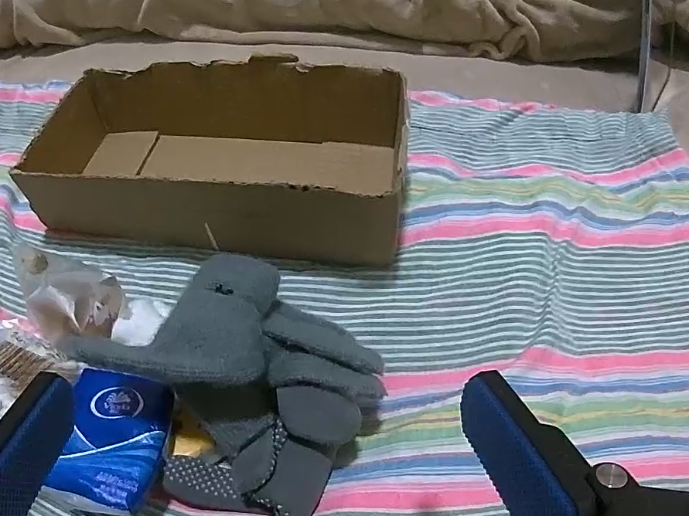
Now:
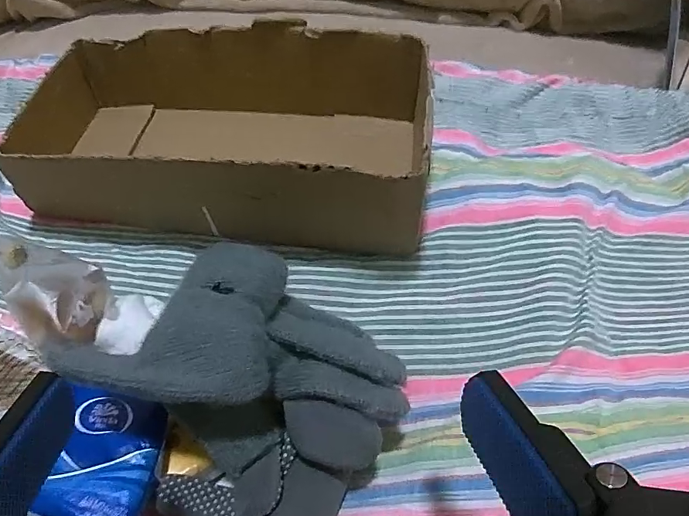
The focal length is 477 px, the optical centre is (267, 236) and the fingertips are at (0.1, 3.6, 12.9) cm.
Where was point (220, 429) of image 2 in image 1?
[221, 411]
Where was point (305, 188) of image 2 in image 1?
[295, 206]
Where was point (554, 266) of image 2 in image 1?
[519, 275]
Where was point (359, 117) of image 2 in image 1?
[344, 143]
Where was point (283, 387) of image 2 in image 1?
[275, 376]
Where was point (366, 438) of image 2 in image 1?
[348, 417]
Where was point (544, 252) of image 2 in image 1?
[511, 262]
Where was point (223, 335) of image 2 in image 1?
[224, 328]
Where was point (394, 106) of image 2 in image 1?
[376, 134]
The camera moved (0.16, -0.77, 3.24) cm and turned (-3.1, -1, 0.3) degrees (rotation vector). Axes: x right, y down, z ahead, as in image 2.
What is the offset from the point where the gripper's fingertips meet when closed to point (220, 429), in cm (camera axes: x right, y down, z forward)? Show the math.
Match in image 1: (221, 411)
Lens distortion: small
Without the rotation = (221, 411) rotated by (3.1, 1, -0.3) degrees = (231, 382)
Parallax in y = 382 − 429 = -47 px
Pixels from centre = 382 − 236 = 146 px
Depth = (focal length × move down − pixels from centre × move ahead) / parallax = (477 × (-0.77) − 146 × 3.24) / (-47) = (-367.29 − 473.04) / (-47) = -840.33 / (-47) = 17.9 cm
Right of the camera ≈ -1.9 cm
Down from the camera ≈ 7.7 cm
Offset = (right, down, depth) − fingertips = (-1.9, 7.7, 17.9) − (0.1, 3.6, 12.9) = (-2.0, 4.1, 5.0) cm
If I closed now, would that point be between the fingertips? no
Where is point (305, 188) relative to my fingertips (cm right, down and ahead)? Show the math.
Match in image 1: (295, 206)
Lens distortion: small
Without the rotation = (295, 206) rotated by (3.1, 1, -0.3) degrees = (303, 180)
Parallax in y = 180 − 188 = -8 px, too small to triangulate
Depth ≈ 21.6 cm
Right of the camera = (x − centre x) × depth / focal length = (305 − 267) × 21.6 / 477 = 1.7 cm
Down from the camera = (y − centre y) × depth / focal length = (188 − 236) × 21.6 / 477 = -2.2 cm
Offset = (right, down, depth) − fingertips = (1.7, -2.2, 21.6) − (0.1, 3.6, 12.9) = (1.6, -5.8, 8.7) cm
If I closed now, would that point be between the fingertips? no
